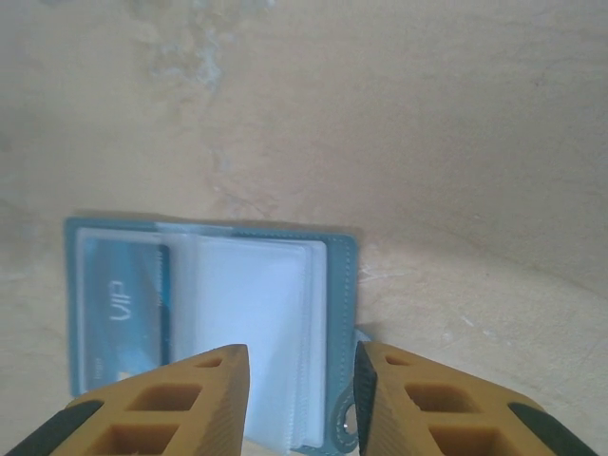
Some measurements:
- Follow the gripper's pointing line: does it get within 40 mm of the VIP credit card at pixel (x=125, y=279)? Return a boolean.
- false
- Ignoring left-right and up-down, how far ahead of the fingers along the tool axis is the wallet at pixel (x=161, y=294)?
- 82 mm
- how far till the fingertips are even with the VIP credit card at pixel (x=125, y=279)
- 91 mm
